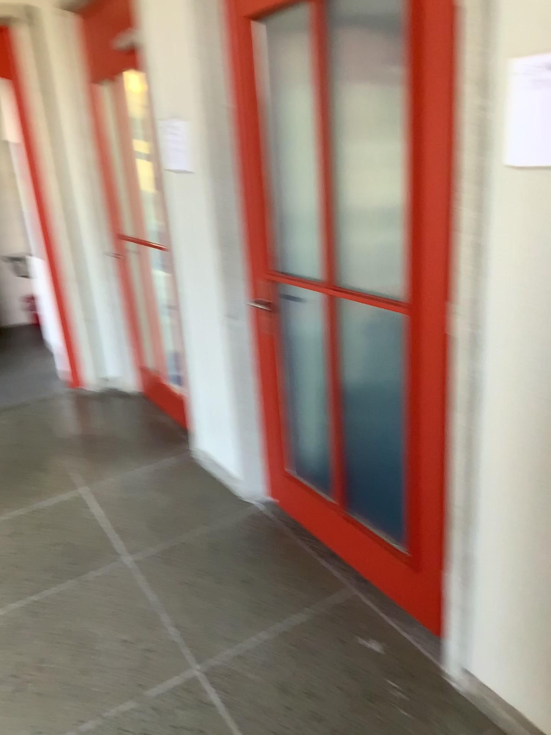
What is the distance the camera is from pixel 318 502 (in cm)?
241

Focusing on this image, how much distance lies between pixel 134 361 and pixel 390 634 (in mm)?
2360

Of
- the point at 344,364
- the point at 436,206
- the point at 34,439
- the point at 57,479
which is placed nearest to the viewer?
the point at 436,206

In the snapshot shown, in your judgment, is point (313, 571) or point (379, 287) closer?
point (379, 287)

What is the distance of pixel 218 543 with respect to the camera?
2.56 meters

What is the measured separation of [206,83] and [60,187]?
1997 mm

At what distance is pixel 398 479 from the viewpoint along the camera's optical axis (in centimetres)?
192

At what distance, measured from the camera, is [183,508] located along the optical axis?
281cm

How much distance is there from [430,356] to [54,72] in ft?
10.4

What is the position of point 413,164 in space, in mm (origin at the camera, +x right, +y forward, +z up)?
(354, 1556, 498)

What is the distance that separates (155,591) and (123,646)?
263 millimetres

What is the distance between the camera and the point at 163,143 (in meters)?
2.56

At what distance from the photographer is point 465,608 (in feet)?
5.65

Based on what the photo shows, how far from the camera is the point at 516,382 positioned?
1408 mm

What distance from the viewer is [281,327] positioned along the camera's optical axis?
2.63 metres

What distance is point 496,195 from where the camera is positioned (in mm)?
1321

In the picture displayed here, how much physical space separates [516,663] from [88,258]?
339 centimetres

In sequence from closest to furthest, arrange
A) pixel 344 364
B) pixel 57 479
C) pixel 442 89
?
pixel 442 89, pixel 344 364, pixel 57 479

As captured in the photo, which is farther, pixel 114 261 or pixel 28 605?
pixel 114 261

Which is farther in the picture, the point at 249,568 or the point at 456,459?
the point at 249,568

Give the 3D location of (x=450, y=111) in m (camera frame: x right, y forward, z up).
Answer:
(0.38, 1.33, 0.54)

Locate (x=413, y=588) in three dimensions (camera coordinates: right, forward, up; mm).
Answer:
(451, 1982, -743)

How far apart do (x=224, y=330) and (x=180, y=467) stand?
36.2 inches
